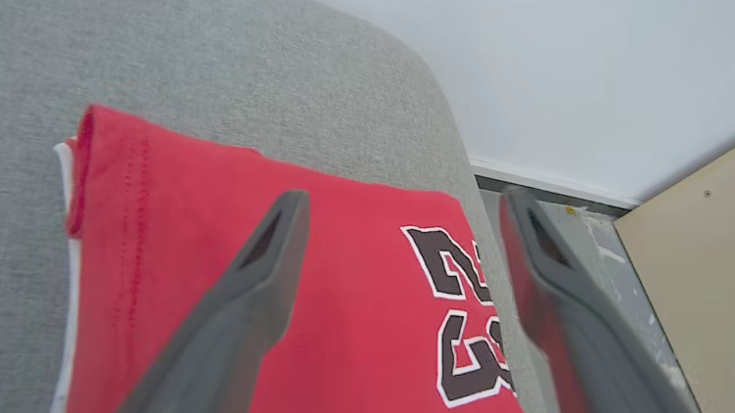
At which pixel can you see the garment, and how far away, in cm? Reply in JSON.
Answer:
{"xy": [359, 388], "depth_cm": 18.2}

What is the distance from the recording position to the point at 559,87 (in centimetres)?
66.3

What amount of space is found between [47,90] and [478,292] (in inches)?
8.45

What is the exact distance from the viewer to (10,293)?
16.8 cm

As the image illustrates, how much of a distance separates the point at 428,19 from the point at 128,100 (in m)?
0.40

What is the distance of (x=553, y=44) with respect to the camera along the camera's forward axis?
1.953 feet

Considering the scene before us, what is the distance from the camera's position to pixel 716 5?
55.8cm

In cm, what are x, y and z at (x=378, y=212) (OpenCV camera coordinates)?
(0.6, 0.3, 23.7)

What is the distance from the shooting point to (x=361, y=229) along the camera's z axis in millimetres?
225

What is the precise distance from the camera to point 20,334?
0.16 m

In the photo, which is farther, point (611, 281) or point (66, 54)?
point (611, 281)

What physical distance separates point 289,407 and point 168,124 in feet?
0.47

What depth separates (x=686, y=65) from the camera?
0.65 metres

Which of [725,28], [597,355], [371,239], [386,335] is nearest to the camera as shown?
[597,355]

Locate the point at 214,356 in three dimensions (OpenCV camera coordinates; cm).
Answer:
(-2.2, 2.2, 7.3)

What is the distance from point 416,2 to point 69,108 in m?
0.41

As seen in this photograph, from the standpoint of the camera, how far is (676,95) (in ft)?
2.31
